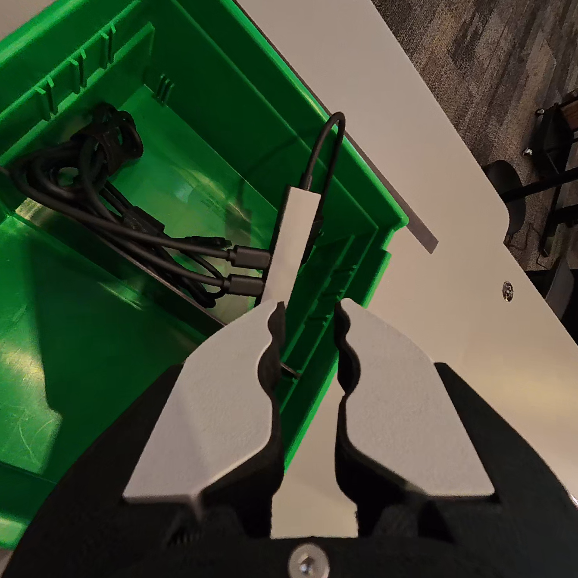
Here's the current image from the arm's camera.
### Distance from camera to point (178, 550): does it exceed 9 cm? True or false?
False

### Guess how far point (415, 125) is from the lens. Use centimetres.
43.9 cm

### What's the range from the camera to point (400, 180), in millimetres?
417 mm

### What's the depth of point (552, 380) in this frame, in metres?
0.625 m

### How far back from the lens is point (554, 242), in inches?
82.2 in

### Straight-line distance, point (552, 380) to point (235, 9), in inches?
30.0 in

